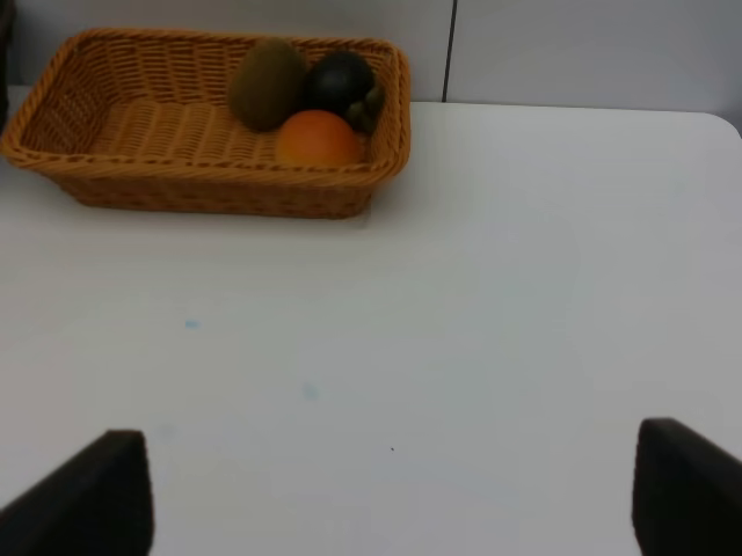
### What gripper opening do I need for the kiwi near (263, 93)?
6.4 centimetres

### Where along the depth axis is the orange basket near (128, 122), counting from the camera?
70.1 centimetres

